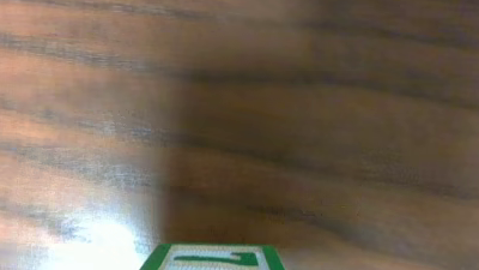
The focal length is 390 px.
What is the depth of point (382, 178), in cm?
11.0
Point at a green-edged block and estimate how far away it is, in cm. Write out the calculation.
Pixel: (210, 262)
Endpoints: (147, 260), (282, 263)
Span in pixels = sqrt((282 - 147)**2 + (263 - 260)**2) = 135 px
True span ~ 3.1 cm
Distance = focal length * true span / span in pixels = 390 * 3.1 / 135 = 9.0 cm
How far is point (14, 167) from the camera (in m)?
0.12
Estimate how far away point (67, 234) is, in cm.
11.6
